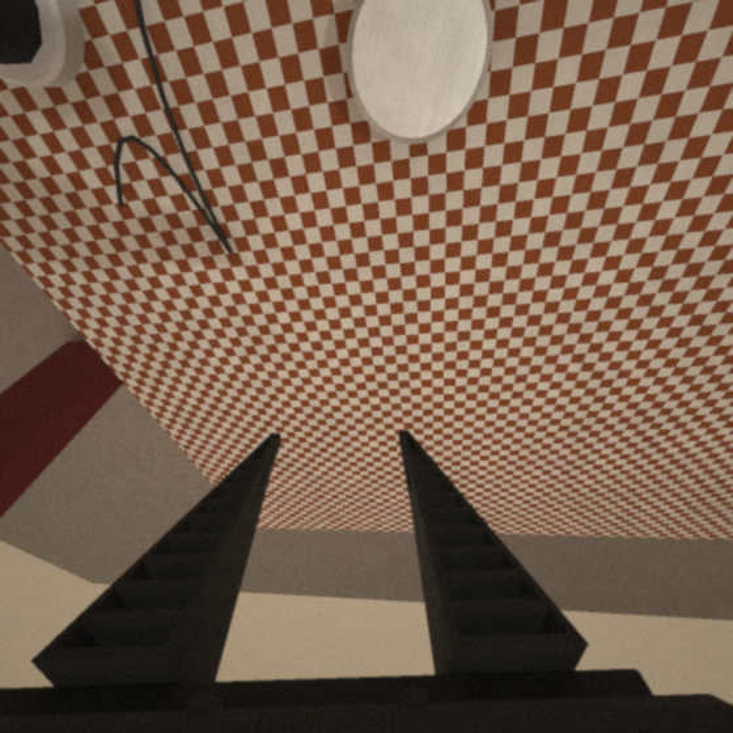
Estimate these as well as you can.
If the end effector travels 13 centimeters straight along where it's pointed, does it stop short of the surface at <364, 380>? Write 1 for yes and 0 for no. 1
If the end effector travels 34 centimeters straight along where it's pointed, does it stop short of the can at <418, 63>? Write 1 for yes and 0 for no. 0
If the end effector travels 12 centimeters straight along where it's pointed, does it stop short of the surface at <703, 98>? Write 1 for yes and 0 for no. 1
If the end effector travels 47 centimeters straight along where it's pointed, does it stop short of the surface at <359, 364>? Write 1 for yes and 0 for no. 0
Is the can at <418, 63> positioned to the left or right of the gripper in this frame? right
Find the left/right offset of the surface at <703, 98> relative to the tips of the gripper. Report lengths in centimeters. 23.8 centimeters right
